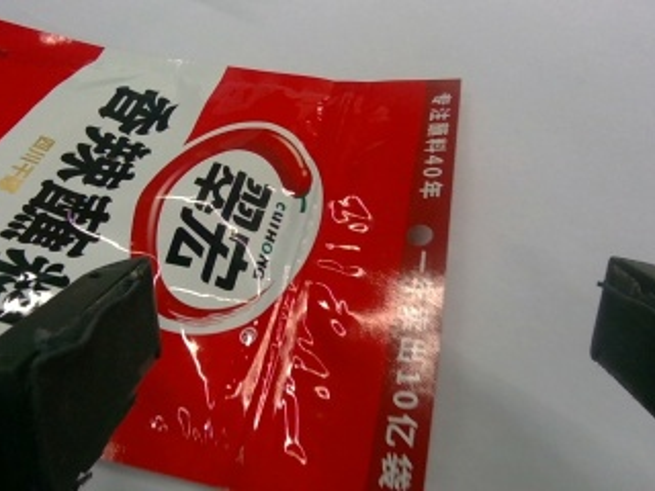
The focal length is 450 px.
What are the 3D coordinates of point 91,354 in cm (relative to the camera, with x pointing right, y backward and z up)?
(-3.5, -6.7, -1.6)

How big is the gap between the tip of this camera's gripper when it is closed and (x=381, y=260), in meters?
0.026

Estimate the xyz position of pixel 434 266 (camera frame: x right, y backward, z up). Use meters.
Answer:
(0.032, -0.131, -0.006)

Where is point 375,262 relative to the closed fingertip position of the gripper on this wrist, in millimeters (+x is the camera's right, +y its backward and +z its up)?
(4, -25, 1)

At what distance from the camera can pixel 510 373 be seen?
0.420ft

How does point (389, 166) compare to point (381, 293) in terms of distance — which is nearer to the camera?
point (381, 293)

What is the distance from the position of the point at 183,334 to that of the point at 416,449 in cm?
7.3

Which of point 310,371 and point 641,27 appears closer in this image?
point 310,371

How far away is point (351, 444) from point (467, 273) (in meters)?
0.067

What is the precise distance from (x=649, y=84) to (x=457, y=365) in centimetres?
15.5

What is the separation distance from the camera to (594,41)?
0.203 metres

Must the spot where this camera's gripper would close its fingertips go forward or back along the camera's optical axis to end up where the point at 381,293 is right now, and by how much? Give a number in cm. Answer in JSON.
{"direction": "forward", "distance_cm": 1.9}

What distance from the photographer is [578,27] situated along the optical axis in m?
0.209

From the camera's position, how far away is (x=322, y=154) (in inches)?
6.53

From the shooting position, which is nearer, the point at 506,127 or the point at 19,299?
the point at 19,299

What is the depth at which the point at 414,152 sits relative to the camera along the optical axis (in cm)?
15.9

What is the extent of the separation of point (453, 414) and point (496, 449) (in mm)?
14

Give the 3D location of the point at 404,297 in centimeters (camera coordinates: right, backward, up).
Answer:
(2.2, -12.9, -1.5)

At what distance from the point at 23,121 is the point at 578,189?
206mm

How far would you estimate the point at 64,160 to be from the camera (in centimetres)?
16.1

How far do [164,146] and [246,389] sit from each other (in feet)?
0.328

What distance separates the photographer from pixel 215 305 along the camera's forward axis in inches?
5.42

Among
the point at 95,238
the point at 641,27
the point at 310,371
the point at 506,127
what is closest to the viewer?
the point at 310,371

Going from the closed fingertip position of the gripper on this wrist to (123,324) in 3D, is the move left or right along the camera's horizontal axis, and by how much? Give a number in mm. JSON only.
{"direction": "left", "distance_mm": 45}

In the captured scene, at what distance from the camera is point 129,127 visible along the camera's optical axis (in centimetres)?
17.5

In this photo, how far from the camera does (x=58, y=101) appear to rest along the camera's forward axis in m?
0.175

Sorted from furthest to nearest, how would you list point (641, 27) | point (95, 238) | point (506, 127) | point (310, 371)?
1. point (641, 27)
2. point (506, 127)
3. point (95, 238)
4. point (310, 371)
